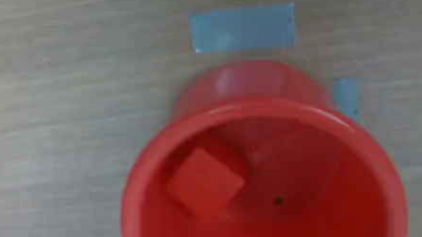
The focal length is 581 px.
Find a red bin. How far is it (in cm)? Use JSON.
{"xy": [262, 128], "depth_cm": 25.8}
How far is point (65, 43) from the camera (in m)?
0.254
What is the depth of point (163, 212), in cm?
23.7
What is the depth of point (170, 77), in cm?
25.7
